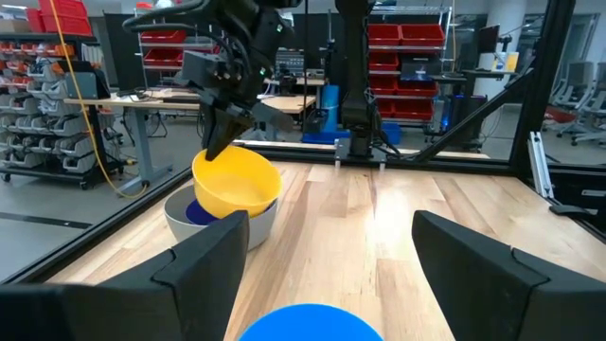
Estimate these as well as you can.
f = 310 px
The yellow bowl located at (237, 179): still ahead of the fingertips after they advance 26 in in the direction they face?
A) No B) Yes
A
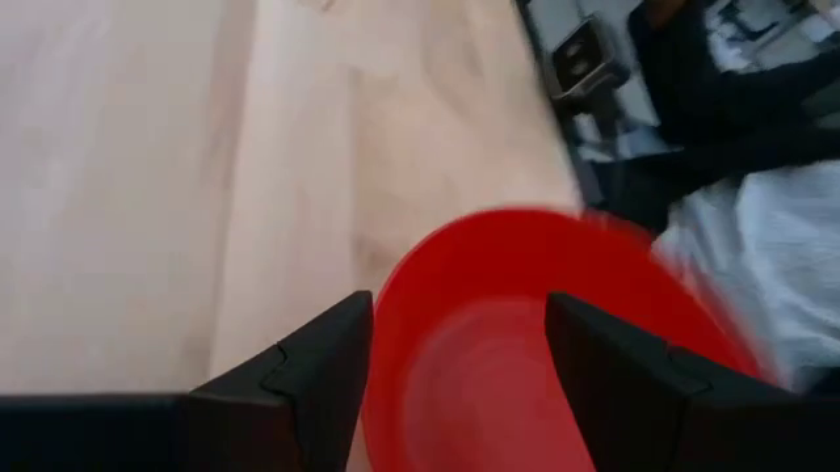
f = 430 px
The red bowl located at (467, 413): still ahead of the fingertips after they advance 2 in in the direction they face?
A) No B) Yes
A
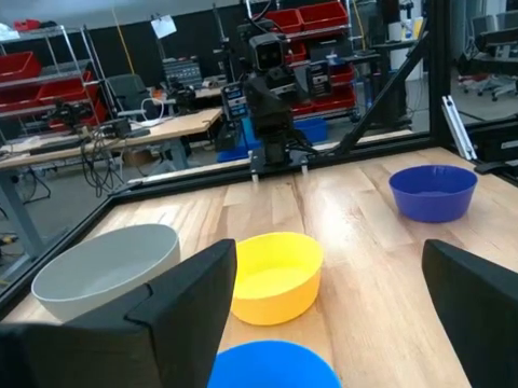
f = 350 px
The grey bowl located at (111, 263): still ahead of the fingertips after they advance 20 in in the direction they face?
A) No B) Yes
A
